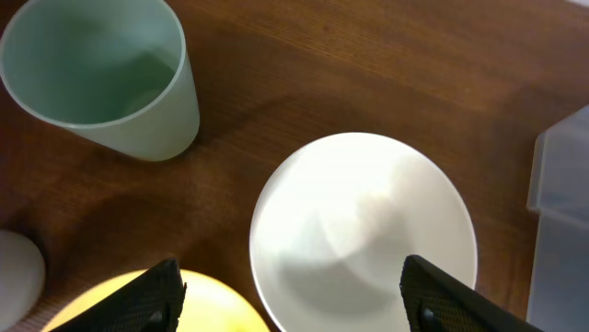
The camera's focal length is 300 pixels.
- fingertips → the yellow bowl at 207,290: 7.4 centimetres
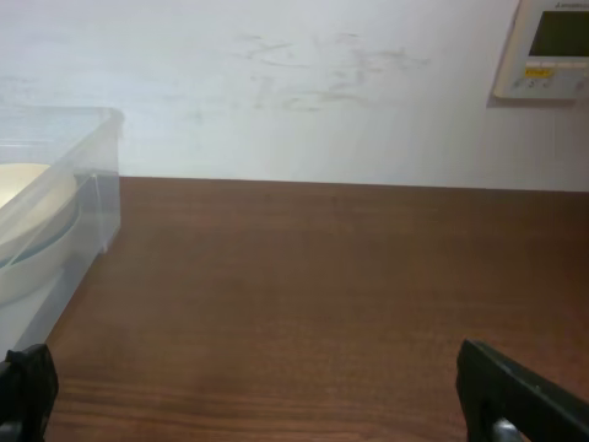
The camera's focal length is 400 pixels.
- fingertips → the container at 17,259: 26.4 centimetres
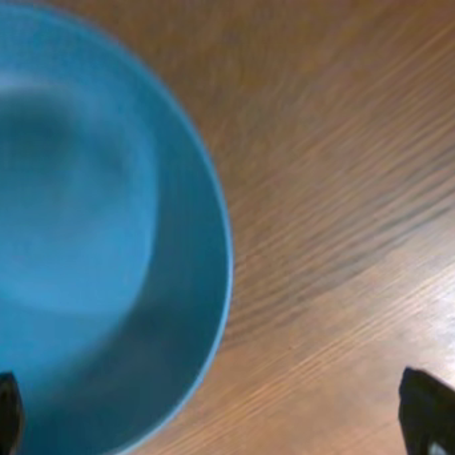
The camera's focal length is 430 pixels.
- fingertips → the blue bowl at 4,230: 17.0 centimetres
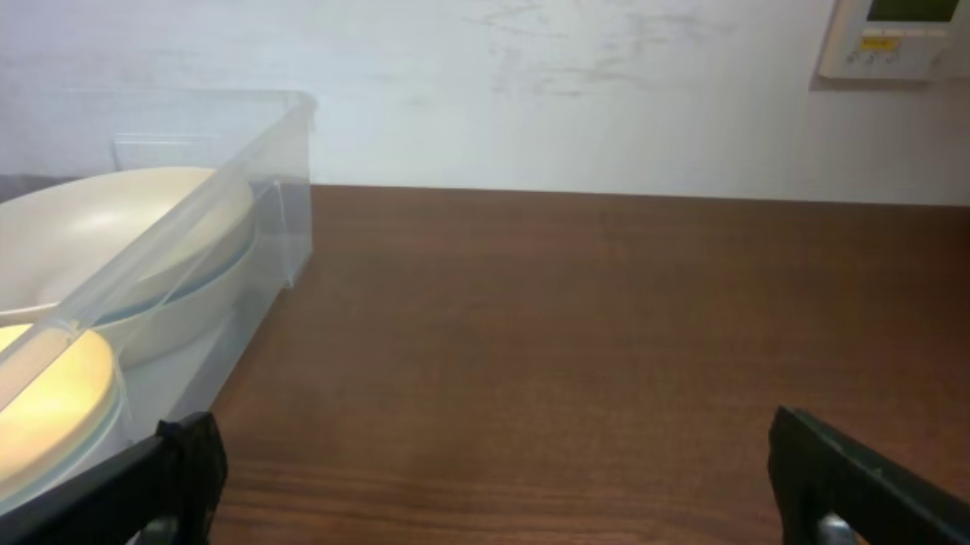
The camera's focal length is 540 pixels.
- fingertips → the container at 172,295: 26.4 centimetres
